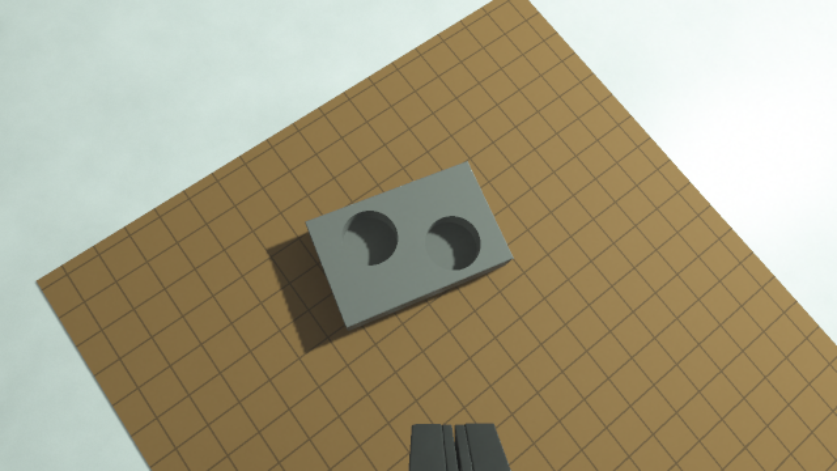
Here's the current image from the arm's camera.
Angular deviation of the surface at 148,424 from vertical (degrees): 90°
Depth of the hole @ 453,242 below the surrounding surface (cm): 1.5 cm
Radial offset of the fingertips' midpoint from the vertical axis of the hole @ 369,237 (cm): 11.0 cm
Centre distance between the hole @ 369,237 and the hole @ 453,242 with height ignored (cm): 5.4 cm
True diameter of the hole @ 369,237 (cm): 3.6 cm
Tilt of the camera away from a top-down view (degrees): 16°
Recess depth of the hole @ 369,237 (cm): 1.7 cm
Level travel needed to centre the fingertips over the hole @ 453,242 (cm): 10.9 cm
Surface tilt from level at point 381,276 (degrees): 0°
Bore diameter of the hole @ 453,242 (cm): 3.6 cm
